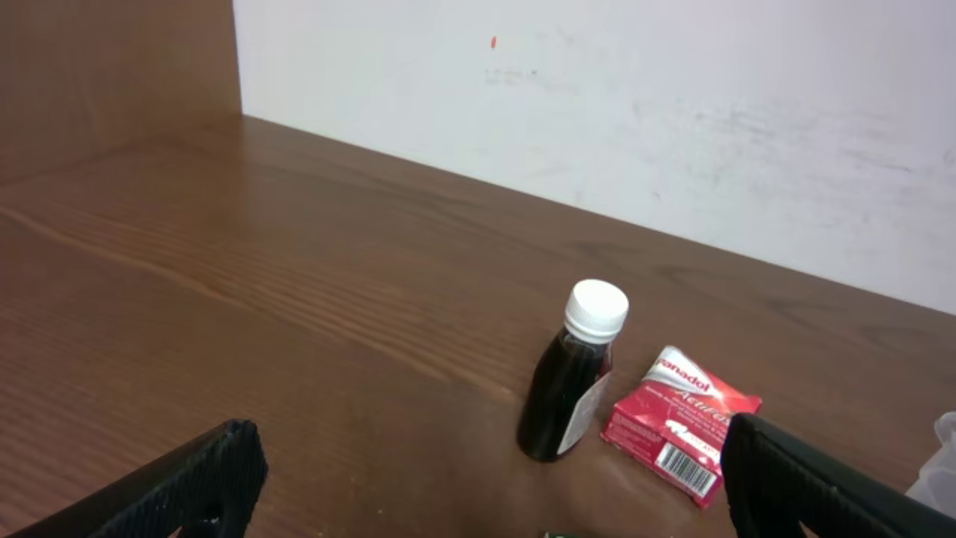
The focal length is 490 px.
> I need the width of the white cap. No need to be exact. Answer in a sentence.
Side to side, the width of the white cap is about 0.03 meters.
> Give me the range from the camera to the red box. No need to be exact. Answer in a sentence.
The red box is at a depth of 0.29 meters.
